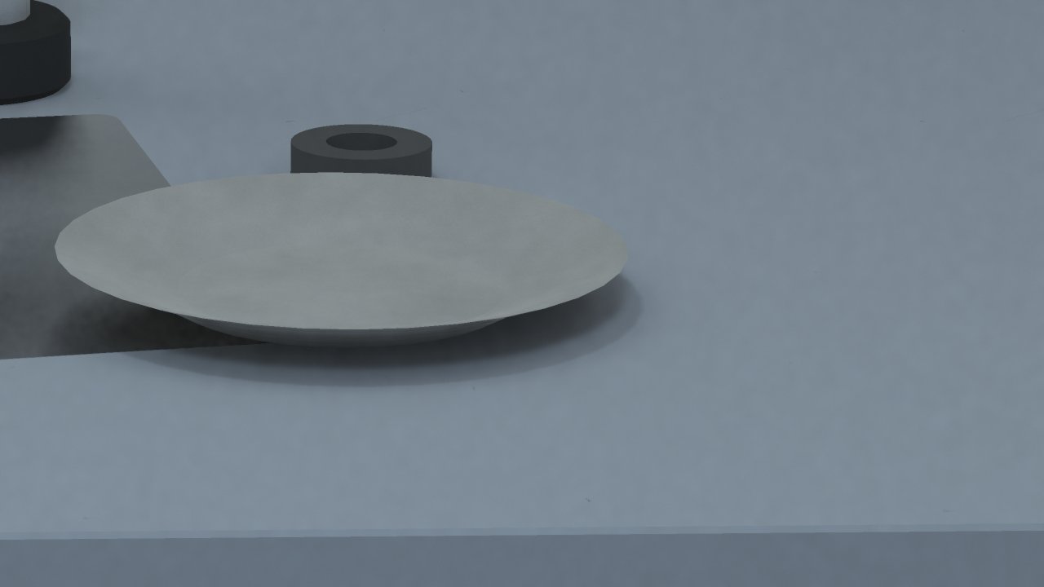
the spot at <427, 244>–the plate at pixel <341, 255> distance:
4 cm
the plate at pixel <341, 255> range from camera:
182 cm
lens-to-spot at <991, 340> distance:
174 cm
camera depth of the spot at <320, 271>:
180 cm
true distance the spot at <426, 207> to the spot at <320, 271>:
8 cm
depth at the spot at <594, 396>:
166 cm
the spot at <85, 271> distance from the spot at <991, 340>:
36 cm
